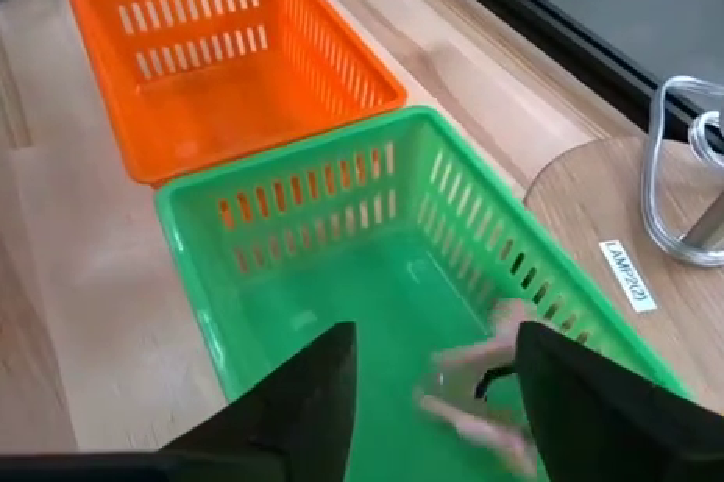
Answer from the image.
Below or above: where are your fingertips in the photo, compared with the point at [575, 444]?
above
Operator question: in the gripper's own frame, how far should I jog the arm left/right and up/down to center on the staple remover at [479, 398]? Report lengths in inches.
0.8 in to the right, 2.3 in down
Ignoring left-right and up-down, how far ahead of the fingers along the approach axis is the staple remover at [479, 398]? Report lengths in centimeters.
5.8 cm
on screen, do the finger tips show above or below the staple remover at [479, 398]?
above
